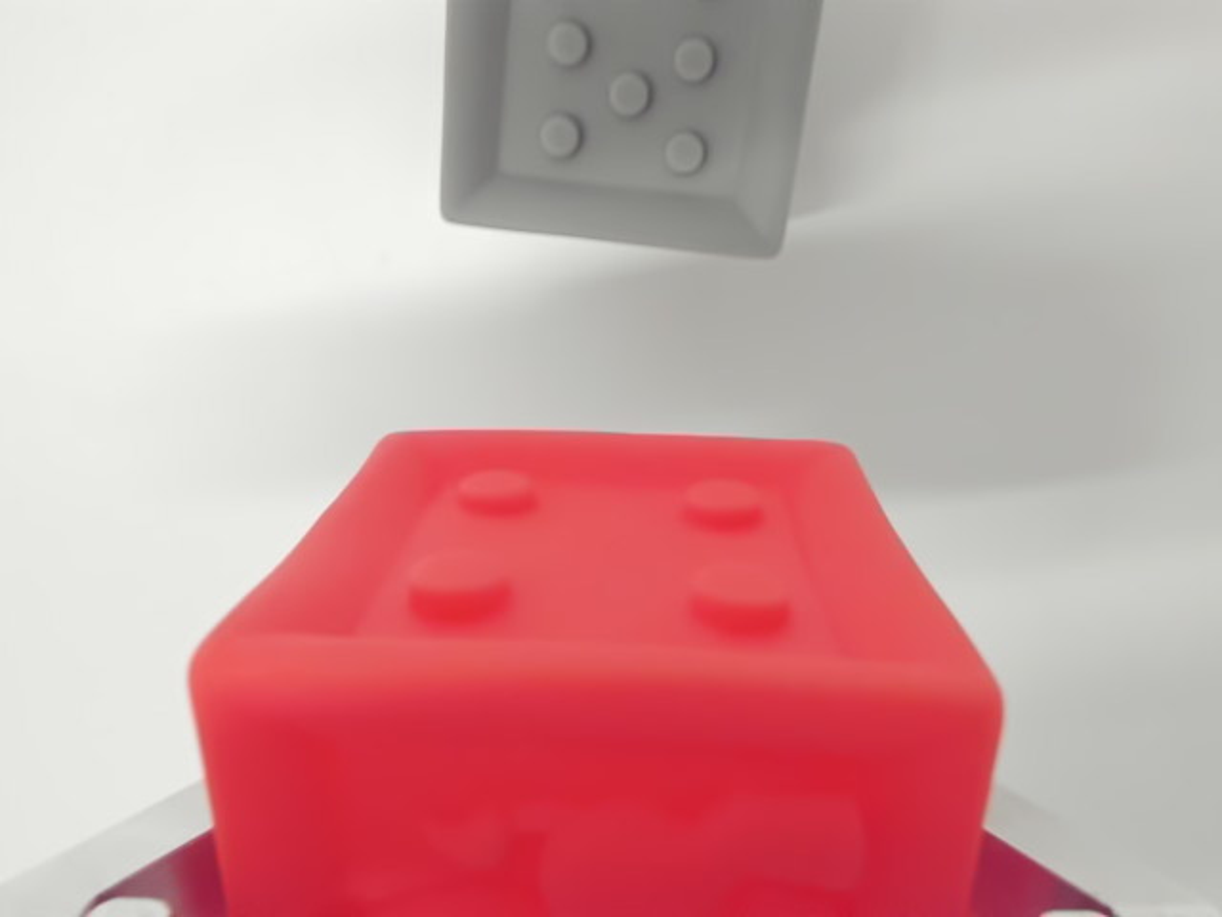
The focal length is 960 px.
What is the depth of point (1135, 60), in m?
0.197
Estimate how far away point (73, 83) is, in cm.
19.9
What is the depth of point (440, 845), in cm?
7.2
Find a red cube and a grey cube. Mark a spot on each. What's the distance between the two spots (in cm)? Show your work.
Red cube: pixel (770, 734), depth: about 6.8 cm
Grey cube: pixel (608, 119), depth: about 15.0 cm
Offset across the image: about 7.3 cm
Depth offset = 15.0 - 6.8 = 8.2 cm
Distance = sqrt(offset across the image^2 + depth offset^2) = sqrt(7.3^2 + 8.2^2) = 11.0 cm
